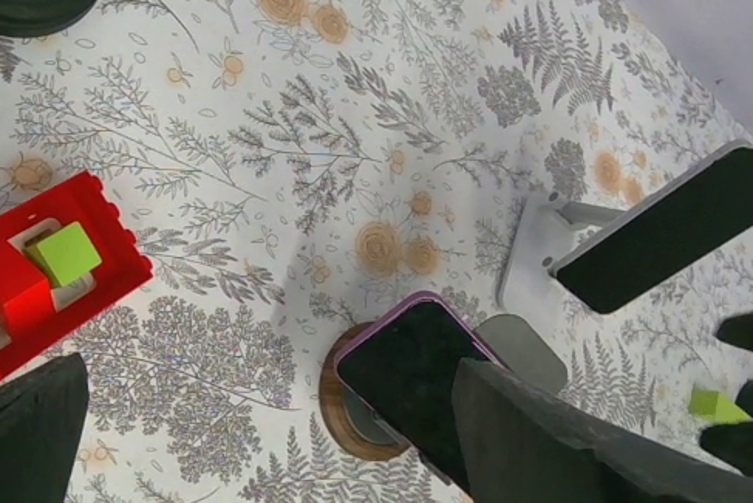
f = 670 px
L/R of the green block near 65,254 w.r.t. gripper:
Left.
the green block near 65,254 ahead of fingertips along the approach axis:
143 mm.
the phone near 398,366 side-to-side offset relative to the gripper:
Right: 66 mm.
the phone near 398,366 offset from the gripper tips along pointing direction:
121 mm.
